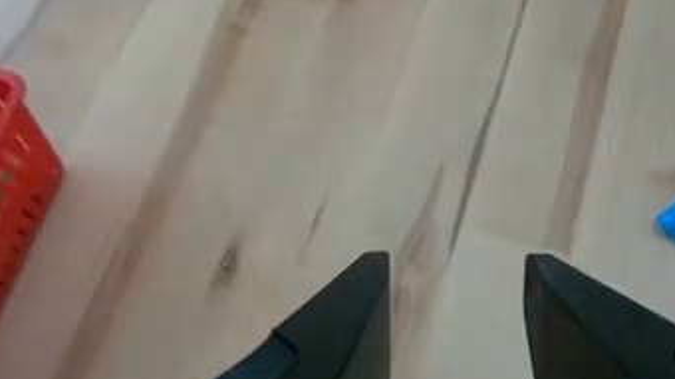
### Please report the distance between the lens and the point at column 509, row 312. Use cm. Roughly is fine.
Roughly 24 cm.

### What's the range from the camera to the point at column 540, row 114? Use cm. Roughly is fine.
Roughly 26 cm.

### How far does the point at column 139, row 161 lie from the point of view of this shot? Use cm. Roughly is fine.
Roughly 29 cm.

